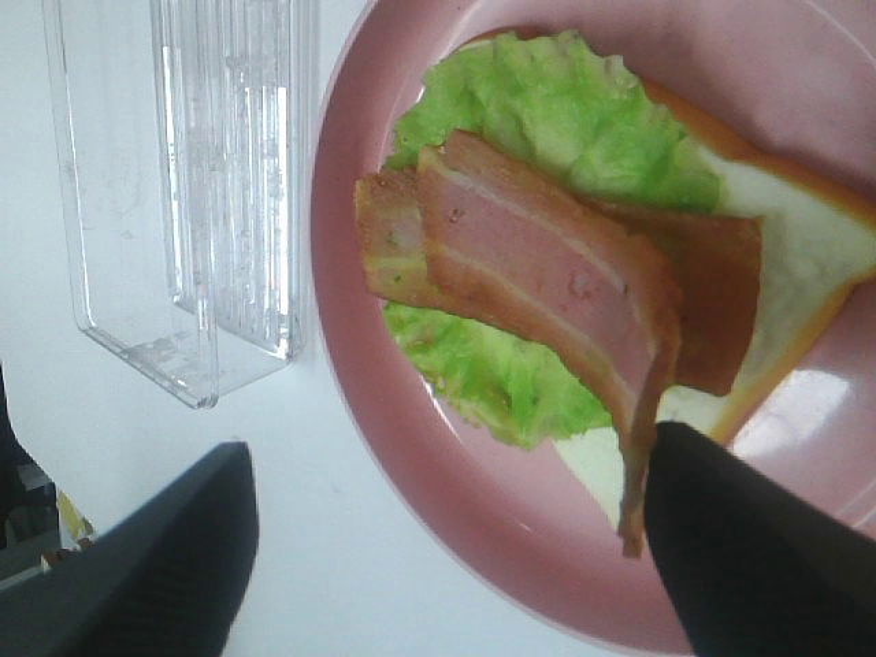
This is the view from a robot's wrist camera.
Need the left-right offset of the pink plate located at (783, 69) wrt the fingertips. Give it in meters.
0.083 meters to the right
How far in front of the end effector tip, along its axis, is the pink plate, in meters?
0.070 meters
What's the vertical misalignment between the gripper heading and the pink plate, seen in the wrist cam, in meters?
0.066 meters up
